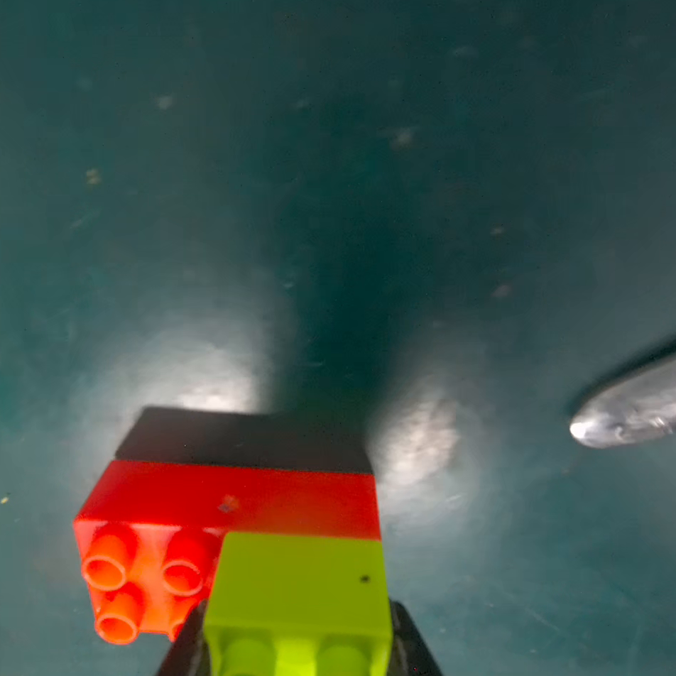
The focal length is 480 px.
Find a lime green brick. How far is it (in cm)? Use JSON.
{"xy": [300, 620], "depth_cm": 8.0}
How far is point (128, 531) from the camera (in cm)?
9.8
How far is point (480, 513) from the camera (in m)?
0.111
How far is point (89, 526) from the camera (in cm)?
9.9
